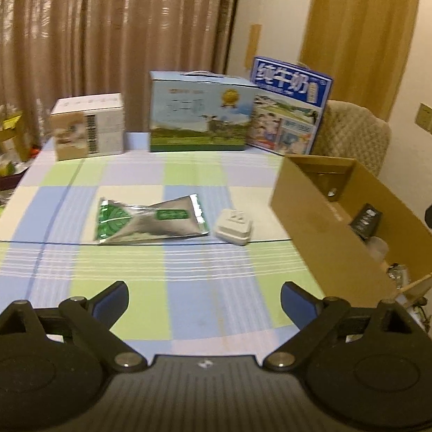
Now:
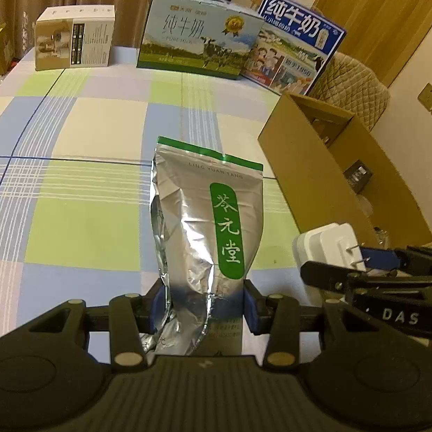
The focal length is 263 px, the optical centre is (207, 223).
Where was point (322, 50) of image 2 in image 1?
[314, 104]
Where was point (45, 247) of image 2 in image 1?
hidden
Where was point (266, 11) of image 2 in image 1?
[257, 77]
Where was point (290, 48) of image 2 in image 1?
[286, 108]
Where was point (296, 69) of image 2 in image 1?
[296, 127]
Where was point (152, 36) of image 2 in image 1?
[158, 121]
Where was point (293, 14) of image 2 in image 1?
[282, 74]
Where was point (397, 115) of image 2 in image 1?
[401, 146]
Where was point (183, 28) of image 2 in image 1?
[185, 109]
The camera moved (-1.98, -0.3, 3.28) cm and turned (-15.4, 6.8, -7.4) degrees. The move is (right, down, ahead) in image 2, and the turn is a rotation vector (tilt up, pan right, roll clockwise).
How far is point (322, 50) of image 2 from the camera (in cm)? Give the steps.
Same point in image 1: (314, 104)
Lens distortion: too large to triangulate
Depth ≈ 52.0 cm
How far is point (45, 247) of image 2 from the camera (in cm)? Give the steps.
Same point in image 1: hidden, so can't triangulate
Depth ≈ 27.5 cm
